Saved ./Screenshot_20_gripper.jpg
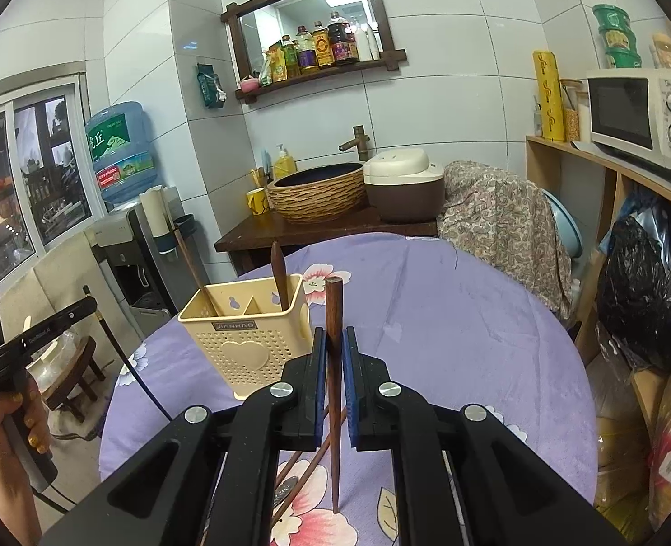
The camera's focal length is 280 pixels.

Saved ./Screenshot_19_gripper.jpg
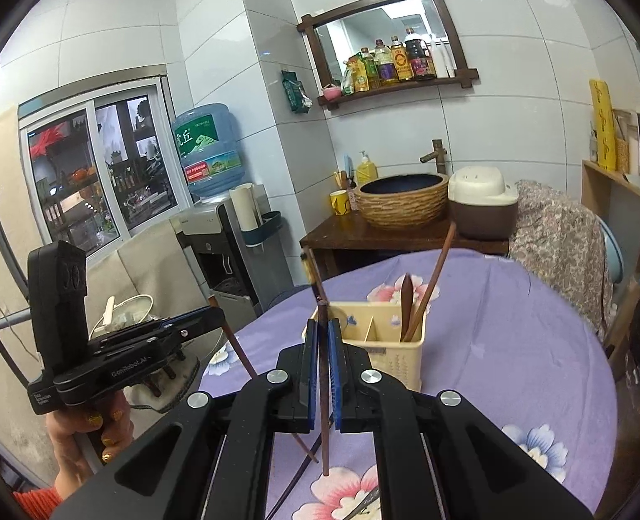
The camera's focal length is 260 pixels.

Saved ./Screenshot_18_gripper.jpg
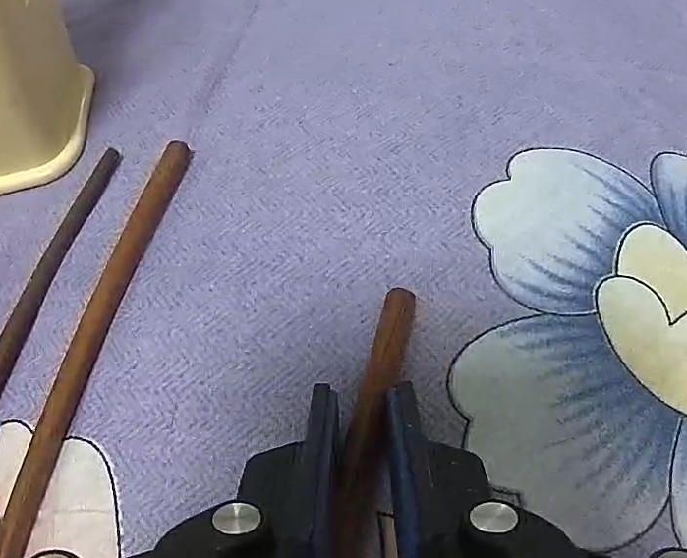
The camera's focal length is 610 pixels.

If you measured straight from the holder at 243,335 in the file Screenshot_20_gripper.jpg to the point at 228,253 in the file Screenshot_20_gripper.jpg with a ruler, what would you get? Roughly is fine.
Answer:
35 inches
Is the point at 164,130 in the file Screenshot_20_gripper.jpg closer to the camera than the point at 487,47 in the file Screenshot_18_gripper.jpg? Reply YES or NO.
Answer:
NO
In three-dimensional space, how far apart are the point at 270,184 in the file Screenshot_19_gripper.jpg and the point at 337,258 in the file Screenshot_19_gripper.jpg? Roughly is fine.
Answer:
17 inches
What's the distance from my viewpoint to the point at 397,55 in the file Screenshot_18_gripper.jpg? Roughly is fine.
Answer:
8 inches
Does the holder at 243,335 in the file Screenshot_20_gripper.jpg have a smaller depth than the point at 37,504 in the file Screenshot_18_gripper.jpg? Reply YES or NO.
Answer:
NO
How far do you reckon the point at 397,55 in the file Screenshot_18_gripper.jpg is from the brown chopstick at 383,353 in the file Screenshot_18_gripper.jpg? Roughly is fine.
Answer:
5 inches
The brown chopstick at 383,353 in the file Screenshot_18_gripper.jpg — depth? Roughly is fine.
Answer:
5 inches
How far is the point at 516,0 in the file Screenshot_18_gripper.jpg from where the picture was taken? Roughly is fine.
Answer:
9 inches
